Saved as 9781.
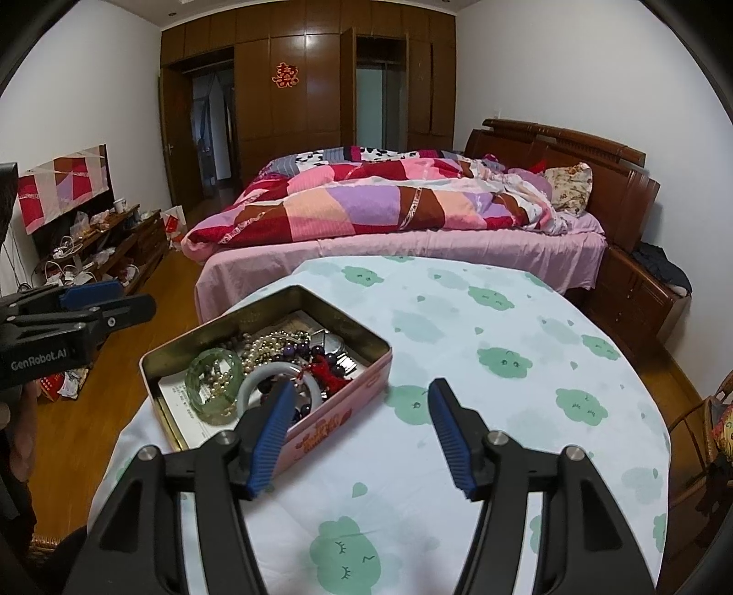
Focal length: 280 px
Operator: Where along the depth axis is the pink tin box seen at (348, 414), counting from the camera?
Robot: 0.23 metres
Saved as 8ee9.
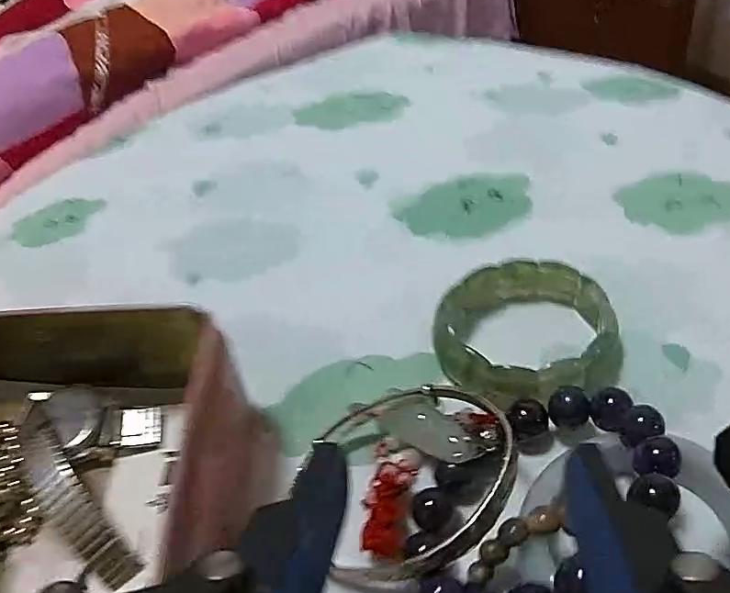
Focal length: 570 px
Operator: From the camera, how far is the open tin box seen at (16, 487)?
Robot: 0.17 metres
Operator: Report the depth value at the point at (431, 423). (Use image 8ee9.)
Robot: 0.17 metres
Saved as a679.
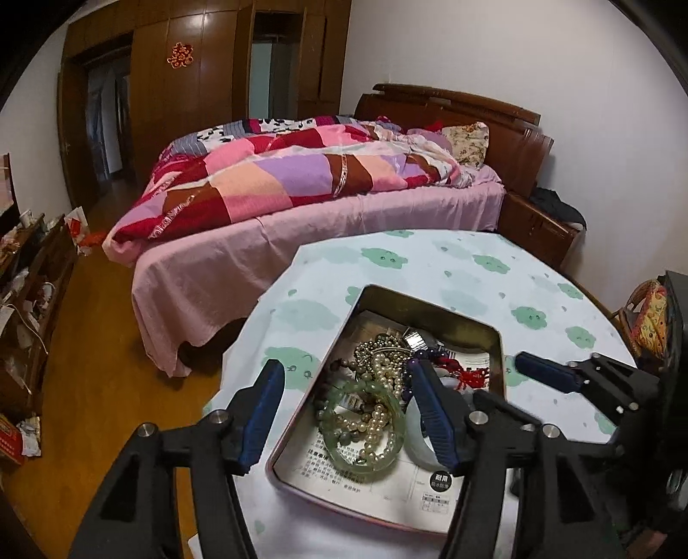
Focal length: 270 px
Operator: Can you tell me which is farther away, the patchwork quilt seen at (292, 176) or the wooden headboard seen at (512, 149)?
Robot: the wooden headboard
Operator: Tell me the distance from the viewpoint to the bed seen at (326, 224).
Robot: 0.83 metres
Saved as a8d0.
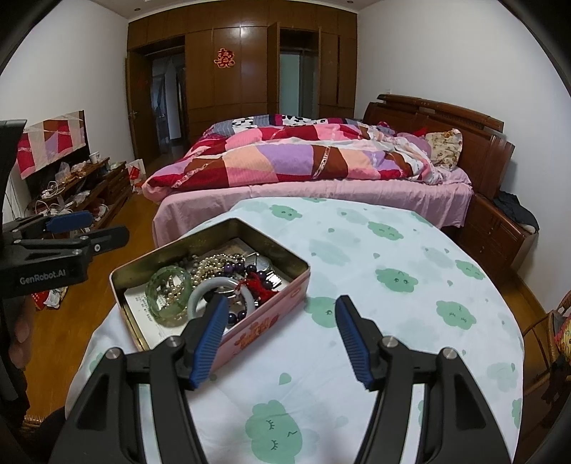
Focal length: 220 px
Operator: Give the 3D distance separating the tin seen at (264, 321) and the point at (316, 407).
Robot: 0.10 metres
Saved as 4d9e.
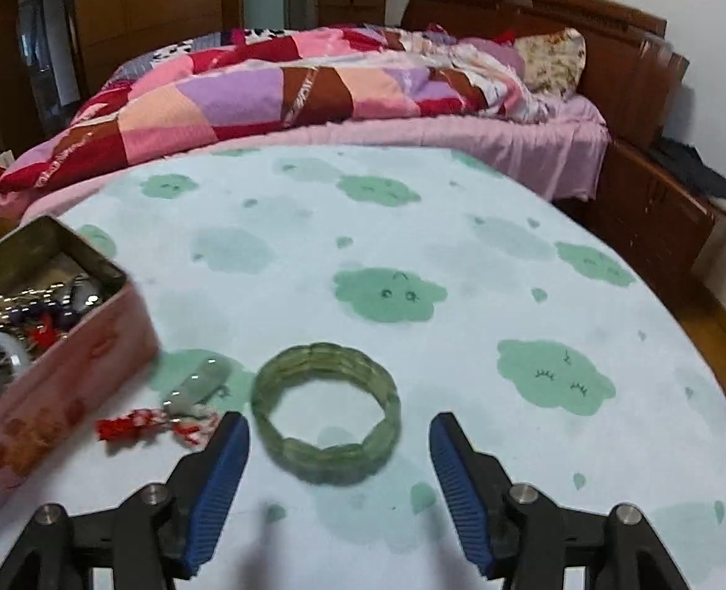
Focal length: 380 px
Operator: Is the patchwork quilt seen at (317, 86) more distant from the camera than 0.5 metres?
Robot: yes
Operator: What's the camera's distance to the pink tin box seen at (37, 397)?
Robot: 0.12 metres
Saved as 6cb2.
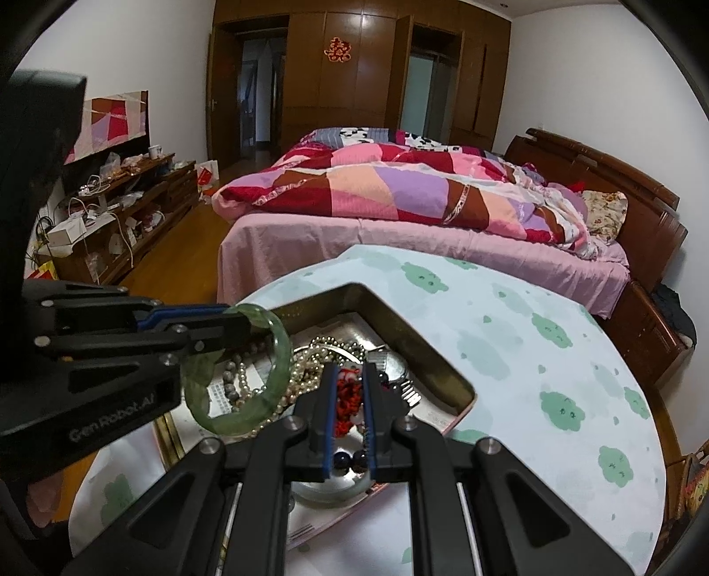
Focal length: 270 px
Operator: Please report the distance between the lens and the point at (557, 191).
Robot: 1.02 metres
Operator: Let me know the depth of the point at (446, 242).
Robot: 0.81 metres
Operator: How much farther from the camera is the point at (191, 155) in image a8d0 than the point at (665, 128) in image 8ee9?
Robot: 0.85 metres
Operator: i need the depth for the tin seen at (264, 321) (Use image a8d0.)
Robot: 0.21 metres
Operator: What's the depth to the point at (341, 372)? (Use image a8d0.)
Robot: 0.18 metres
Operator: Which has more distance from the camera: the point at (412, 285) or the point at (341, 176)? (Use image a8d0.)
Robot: the point at (341, 176)
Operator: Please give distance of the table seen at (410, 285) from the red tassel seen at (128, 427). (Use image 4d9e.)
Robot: 0.17 metres
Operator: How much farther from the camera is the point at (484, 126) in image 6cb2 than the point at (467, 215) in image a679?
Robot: 1.26 metres
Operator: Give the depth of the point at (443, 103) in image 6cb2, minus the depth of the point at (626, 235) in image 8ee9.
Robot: 2.27 metres
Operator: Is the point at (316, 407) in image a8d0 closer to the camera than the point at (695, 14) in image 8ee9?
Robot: yes
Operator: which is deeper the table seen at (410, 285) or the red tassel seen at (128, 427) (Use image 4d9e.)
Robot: the table
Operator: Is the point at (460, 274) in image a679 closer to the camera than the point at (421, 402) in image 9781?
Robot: no
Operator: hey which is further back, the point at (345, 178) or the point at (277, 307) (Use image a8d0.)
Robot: the point at (345, 178)
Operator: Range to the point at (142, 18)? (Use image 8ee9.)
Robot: 0.85 metres
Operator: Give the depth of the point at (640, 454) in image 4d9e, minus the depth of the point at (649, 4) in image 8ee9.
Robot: -1.02 metres
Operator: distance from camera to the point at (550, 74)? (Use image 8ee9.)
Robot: 0.34 metres
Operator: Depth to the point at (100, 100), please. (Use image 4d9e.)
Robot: 0.97 metres
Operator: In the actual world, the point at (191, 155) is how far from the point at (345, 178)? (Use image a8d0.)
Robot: 0.87 metres
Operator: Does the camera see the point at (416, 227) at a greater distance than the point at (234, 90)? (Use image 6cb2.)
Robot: no
